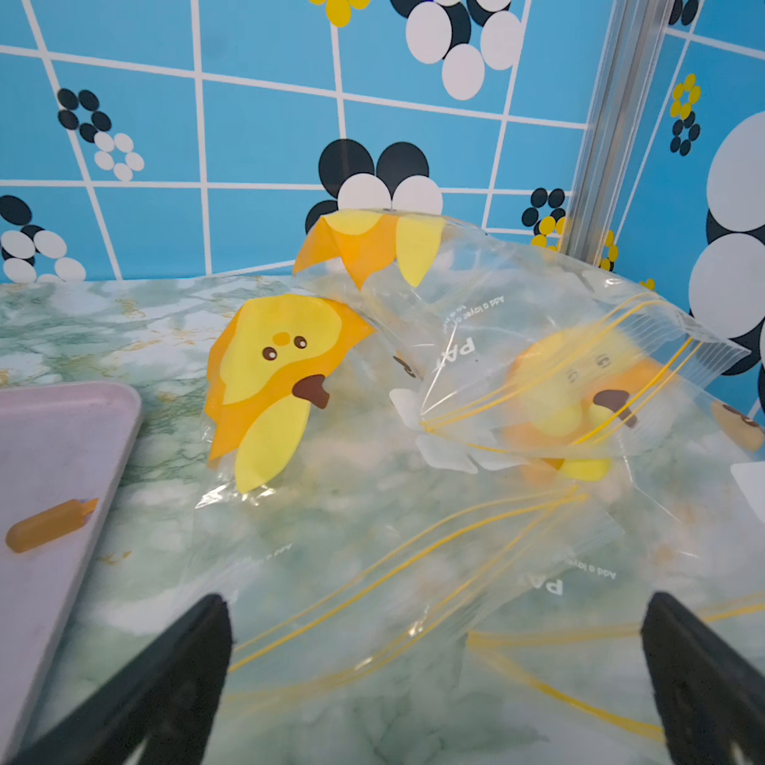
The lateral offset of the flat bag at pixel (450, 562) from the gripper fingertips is 0.4 inches to the right.
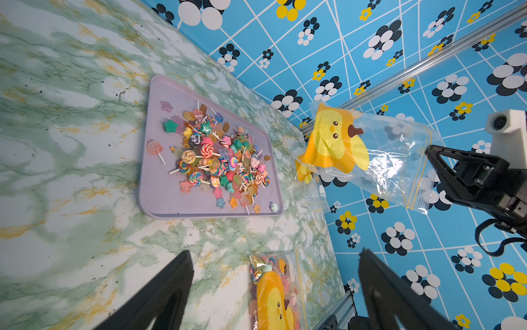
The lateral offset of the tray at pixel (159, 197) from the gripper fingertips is 7.2 inches to the left.
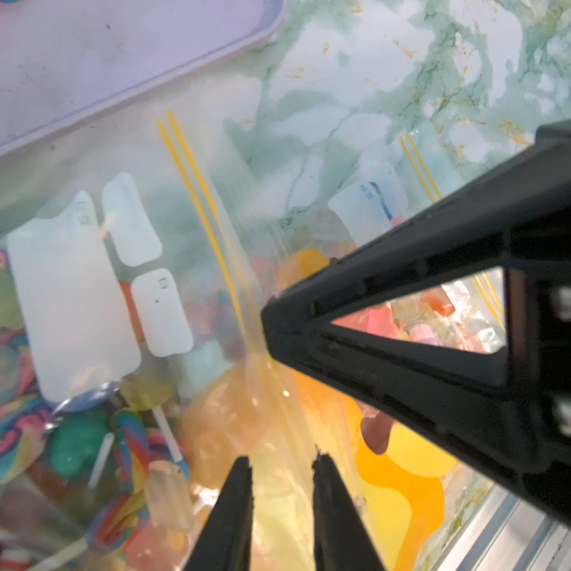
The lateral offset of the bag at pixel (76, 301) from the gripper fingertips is 2.7 inches to the left.
